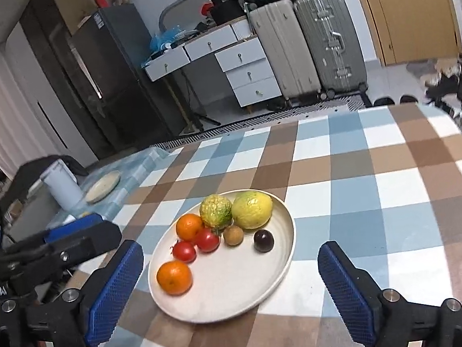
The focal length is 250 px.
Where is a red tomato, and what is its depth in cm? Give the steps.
Pixel: (184, 250)
Edges: (173, 246), (196, 256)
Size in pixels = √((196 − 173)² + (256 − 246)²) = 25 px
Actual size ≈ 3.3 cm
Distance = focal length × actual size ÷ size in pixels = 250 × 3.3 ÷ 25 = 33.0 cm
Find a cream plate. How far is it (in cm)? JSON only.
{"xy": [233, 280], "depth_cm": 27.3}
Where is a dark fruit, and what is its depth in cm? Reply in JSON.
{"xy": [264, 242], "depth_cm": 28.0}
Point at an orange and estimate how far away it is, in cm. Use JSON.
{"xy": [173, 274], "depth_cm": 26.9}
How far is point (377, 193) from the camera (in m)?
0.277
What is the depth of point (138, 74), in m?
2.076
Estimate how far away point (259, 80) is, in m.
1.850
